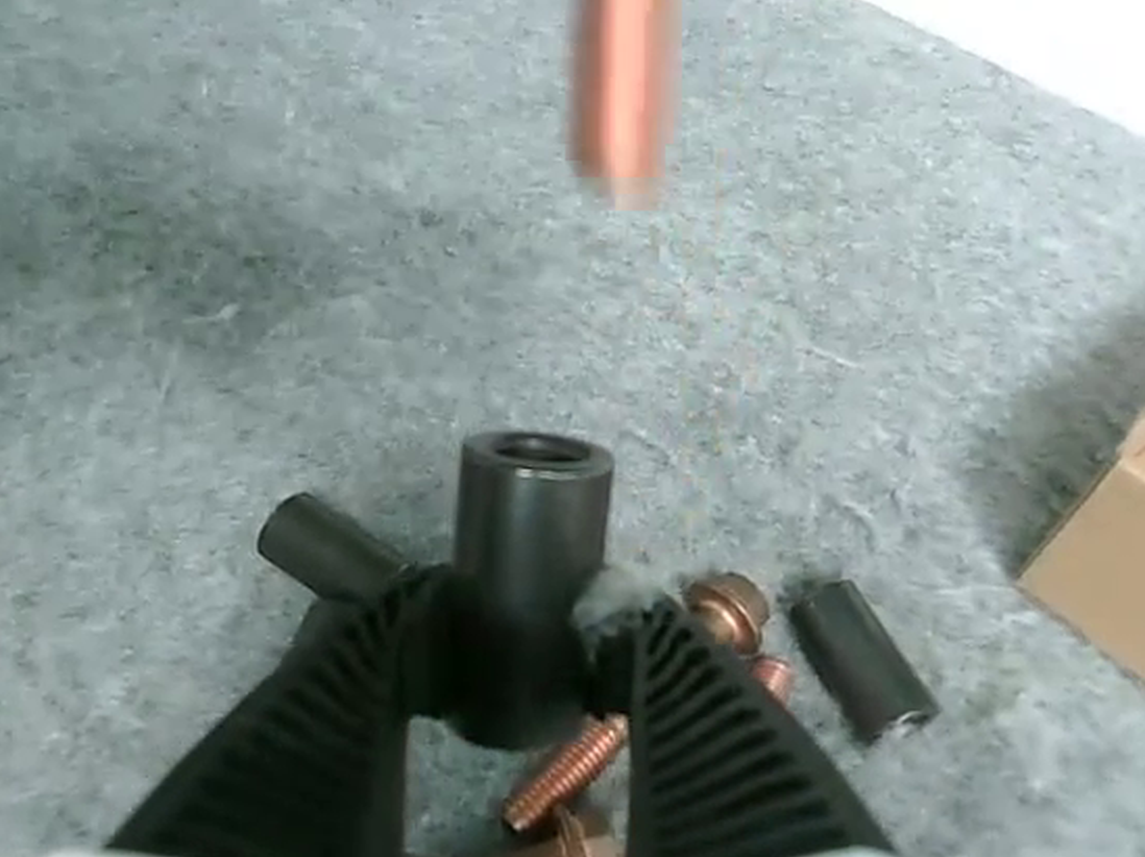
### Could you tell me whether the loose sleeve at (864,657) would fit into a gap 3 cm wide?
yep

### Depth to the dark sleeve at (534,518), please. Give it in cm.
10.8 cm

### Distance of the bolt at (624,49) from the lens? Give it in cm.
8.8 cm

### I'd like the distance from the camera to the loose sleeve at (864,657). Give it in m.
0.208 m

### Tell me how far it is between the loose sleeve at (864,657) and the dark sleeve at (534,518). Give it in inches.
5.1 in

